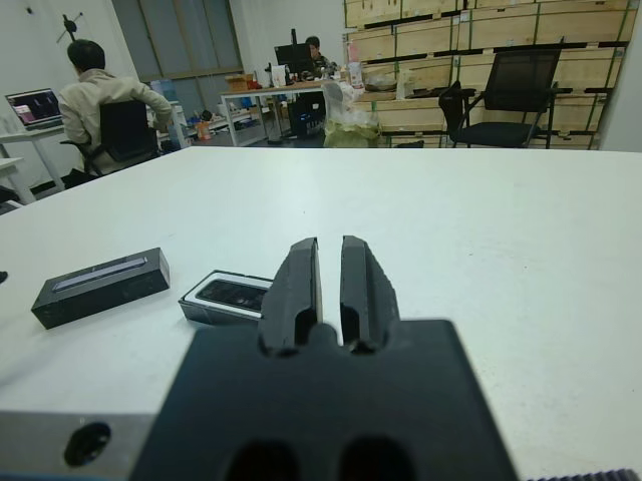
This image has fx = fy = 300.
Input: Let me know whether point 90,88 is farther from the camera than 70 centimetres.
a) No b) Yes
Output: b
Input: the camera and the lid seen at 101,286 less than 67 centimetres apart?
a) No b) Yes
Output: b
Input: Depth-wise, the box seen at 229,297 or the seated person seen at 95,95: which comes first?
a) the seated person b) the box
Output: b
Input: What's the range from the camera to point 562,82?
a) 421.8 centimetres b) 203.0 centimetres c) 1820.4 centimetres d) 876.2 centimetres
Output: b
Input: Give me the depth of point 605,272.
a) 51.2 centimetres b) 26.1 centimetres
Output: b
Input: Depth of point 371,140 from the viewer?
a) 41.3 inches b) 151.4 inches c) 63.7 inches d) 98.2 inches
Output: d
